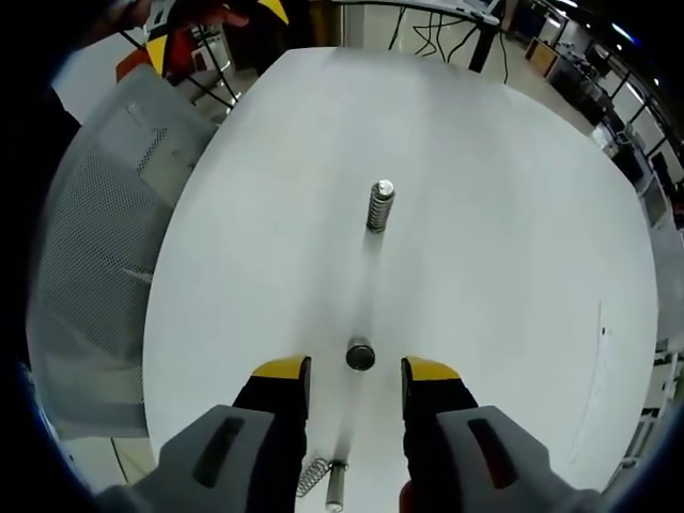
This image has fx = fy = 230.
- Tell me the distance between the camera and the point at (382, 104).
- Approximately 0.237 metres.
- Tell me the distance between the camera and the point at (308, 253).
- Approximately 0.183 metres.
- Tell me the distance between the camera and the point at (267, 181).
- Approximately 0.204 metres.
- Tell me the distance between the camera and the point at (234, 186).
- Approximately 0.203 metres.
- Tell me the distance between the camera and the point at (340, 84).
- Approximately 0.252 metres.
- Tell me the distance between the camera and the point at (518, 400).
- Approximately 0.142 metres.
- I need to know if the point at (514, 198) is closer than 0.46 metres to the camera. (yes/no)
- yes
